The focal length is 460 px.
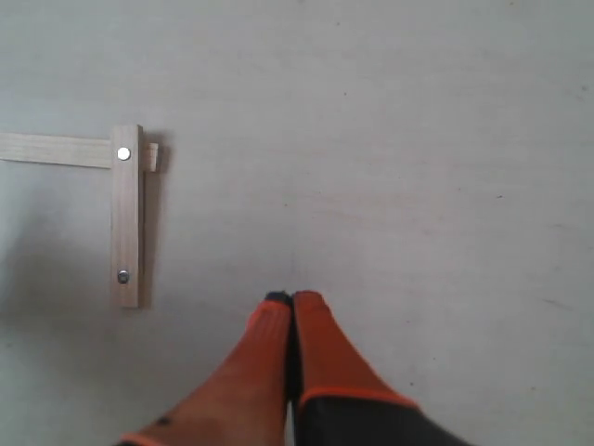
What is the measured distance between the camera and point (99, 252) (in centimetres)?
28.5

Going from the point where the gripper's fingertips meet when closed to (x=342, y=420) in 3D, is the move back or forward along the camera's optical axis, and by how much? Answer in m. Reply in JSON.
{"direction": "back", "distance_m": 0.056}

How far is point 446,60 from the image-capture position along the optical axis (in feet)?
0.90

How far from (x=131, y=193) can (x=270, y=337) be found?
0.21 metres

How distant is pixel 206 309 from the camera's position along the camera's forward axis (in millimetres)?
272

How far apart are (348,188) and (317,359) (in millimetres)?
194

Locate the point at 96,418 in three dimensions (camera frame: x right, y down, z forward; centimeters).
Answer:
(-11.8, 12.6, 27.2)

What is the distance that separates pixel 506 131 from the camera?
0.27 metres

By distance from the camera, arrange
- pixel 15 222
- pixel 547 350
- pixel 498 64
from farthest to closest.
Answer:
pixel 15 222 → pixel 498 64 → pixel 547 350

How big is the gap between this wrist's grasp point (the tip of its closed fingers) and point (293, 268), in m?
0.15

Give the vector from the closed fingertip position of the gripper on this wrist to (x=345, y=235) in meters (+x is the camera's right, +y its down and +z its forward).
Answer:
(0.030, -0.013, 0.148)

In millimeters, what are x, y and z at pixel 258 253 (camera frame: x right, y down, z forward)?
(-22, 29, 273)

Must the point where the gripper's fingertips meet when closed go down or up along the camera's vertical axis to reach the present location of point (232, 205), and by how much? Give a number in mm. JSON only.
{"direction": "up", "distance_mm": 31}

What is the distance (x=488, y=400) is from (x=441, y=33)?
210 mm

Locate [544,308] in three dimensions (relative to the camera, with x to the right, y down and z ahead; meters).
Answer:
(0.135, 0.057, 0.250)

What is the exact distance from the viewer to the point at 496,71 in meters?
0.27

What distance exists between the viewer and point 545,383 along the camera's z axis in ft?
0.81

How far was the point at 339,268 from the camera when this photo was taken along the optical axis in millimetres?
266

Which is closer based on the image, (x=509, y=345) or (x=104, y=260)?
(x=509, y=345)

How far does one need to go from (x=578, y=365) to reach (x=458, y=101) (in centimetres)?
15.7

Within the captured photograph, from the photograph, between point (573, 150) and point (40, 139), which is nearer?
point (573, 150)

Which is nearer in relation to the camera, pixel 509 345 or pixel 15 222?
pixel 509 345

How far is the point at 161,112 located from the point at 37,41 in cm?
10.4

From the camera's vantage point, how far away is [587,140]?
0.26 metres

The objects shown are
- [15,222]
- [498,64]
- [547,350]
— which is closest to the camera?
[547,350]

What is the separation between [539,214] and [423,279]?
0.07 m

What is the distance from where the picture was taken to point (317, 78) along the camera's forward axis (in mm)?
283
